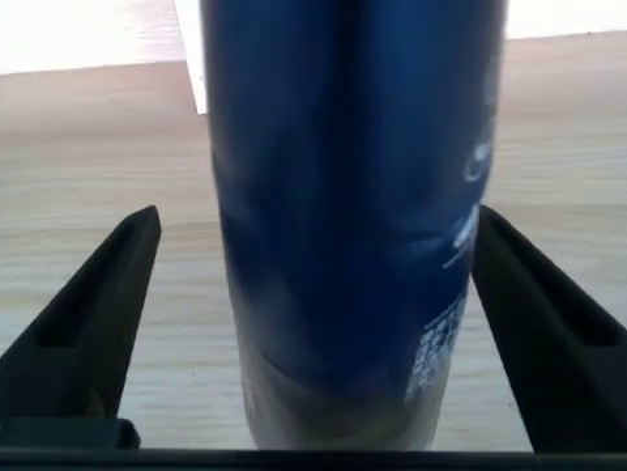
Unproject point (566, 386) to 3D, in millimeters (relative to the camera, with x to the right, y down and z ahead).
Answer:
(46, 28, 83)

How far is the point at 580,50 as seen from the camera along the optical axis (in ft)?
1.224

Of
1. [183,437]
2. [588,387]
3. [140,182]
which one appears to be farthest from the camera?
[140,182]

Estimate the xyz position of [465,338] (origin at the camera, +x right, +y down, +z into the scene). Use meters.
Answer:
(0.065, 0.044, 0.192)

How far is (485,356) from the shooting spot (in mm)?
186

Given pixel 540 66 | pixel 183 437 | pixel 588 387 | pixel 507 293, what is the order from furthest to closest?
pixel 540 66
pixel 183 437
pixel 507 293
pixel 588 387

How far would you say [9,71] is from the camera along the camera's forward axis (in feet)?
1.358

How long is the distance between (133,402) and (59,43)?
381 mm

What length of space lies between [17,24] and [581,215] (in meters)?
0.483

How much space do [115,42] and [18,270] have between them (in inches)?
10.58

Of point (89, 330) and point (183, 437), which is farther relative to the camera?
point (183, 437)

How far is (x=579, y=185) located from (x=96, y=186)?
0.297 meters

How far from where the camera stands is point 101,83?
0.388 metres

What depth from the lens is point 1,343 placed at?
19.4 centimetres

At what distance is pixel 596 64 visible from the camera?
354mm

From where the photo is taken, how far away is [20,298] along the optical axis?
8.37 inches

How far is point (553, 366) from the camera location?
0.087m

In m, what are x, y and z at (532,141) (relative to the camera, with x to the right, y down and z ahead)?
(0.140, -0.060, 0.288)

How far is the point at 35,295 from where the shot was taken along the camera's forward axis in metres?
0.214

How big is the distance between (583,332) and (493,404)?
98 millimetres

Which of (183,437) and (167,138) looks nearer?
(183,437)

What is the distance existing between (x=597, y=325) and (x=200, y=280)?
172 millimetres

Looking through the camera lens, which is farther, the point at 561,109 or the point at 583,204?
the point at 561,109
